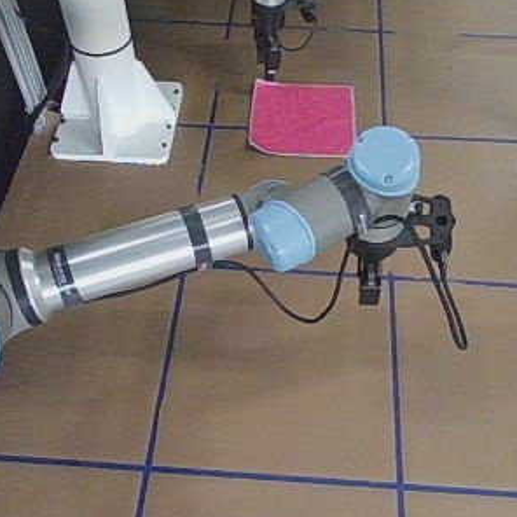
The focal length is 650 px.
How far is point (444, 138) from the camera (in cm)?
145.7
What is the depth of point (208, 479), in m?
1.009
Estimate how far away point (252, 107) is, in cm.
151.4
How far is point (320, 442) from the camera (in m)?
1.046
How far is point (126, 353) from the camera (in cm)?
113.6
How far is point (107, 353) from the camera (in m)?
1.138
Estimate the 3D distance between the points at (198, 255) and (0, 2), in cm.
79.1
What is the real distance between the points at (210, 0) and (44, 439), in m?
1.277
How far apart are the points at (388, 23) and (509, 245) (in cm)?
77.1
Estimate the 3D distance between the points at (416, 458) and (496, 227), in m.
0.533
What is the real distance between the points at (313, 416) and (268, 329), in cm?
18.4
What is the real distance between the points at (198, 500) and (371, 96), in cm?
101.8
